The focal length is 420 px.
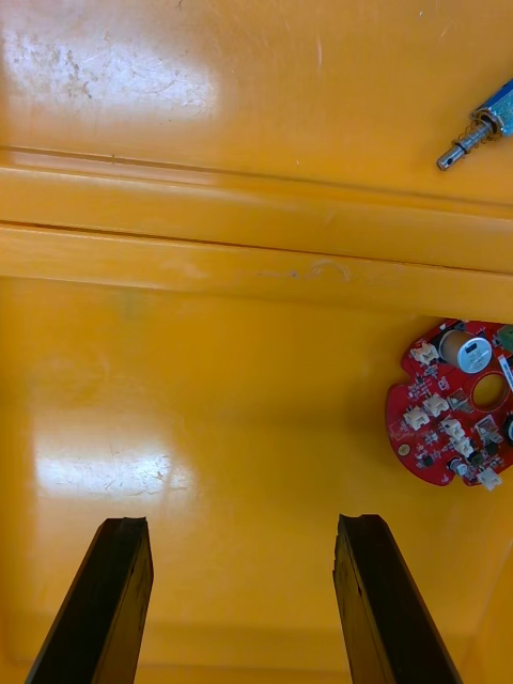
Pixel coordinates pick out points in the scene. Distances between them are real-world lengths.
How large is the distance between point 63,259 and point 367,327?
13.4 cm

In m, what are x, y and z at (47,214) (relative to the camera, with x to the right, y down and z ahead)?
(-0.056, -0.033, 0.117)

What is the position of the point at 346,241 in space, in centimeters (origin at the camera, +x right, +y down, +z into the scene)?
(2.9, -2.6, 12.2)

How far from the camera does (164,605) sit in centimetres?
25.5

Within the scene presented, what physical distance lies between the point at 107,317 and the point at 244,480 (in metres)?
0.111

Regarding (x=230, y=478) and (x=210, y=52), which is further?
(x=230, y=478)

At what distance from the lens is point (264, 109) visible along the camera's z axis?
0.166 m

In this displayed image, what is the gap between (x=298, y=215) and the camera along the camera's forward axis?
0.119 meters

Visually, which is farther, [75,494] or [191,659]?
[191,659]

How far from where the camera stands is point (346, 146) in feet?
0.560

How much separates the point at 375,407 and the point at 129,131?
0.169m

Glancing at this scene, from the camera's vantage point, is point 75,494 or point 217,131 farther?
point 75,494

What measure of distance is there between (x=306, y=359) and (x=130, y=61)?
144 millimetres

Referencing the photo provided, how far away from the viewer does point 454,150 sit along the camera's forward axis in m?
0.168

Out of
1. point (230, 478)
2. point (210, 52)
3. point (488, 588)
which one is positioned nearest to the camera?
point (210, 52)

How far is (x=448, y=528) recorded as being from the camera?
0.240 metres

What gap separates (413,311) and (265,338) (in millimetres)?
81

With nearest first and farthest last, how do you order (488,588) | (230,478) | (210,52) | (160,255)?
(160,255), (210,52), (230,478), (488,588)

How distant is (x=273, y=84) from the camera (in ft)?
0.534

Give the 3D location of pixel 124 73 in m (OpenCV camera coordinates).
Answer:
(-0.047, -0.100, 0.161)

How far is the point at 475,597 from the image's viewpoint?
25.9 cm

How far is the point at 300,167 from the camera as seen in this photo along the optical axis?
0.173 m

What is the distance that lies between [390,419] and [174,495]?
0.396 ft
